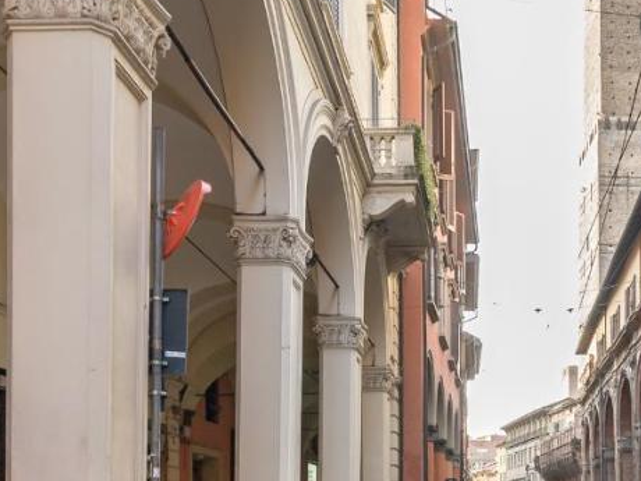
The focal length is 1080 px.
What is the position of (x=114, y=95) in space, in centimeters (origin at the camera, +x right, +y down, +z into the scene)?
(-121, -86, 678)

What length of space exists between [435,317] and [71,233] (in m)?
27.7

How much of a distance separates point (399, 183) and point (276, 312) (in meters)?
8.16

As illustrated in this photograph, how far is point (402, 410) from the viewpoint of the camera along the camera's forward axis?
25742mm

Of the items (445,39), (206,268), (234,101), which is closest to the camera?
(234,101)

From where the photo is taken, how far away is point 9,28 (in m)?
6.68

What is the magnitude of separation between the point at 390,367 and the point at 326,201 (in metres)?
5.73

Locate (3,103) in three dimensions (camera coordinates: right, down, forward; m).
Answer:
(-3.86, -1.66, 14.12)

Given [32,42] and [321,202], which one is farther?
[321,202]

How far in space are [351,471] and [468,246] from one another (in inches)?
1883

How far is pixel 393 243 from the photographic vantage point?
22.4m

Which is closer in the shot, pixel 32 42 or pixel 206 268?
pixel 32 42

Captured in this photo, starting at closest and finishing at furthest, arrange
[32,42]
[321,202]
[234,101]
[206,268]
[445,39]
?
[32,42] < [234,101] < [321,202] < [206,268] < [445,39]

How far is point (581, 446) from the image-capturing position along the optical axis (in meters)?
65.8

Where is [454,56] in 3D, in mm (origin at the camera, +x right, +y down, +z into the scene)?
(4797, -6444, 38102)

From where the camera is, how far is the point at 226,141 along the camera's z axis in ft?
39.1

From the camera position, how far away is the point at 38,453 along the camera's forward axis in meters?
6.31

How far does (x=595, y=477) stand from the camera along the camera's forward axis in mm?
55614

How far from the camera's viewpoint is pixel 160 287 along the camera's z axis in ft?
24.1

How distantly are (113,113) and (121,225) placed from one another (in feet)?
2.21

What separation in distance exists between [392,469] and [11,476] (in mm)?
16410

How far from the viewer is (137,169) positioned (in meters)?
7.14

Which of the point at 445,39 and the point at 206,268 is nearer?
the point at 206,268
